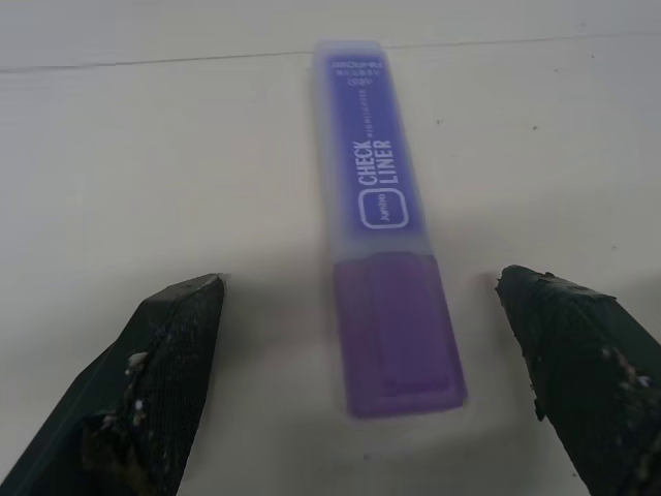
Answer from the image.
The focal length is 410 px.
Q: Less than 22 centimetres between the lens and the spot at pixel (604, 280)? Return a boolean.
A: True
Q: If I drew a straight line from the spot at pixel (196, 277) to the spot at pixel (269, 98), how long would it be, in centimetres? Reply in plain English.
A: roughly 7.4 centimetres
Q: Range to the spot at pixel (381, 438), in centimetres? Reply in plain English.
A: Approximately 9.3 centimetres.
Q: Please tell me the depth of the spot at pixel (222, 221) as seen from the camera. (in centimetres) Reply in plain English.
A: About 11.8 centimetres.
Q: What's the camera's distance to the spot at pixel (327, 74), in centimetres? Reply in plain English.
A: Its depth is about 13.3 centimetres.
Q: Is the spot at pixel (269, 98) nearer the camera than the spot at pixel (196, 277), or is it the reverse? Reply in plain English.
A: The spot at pixel (196, 277) is nearer the lens.
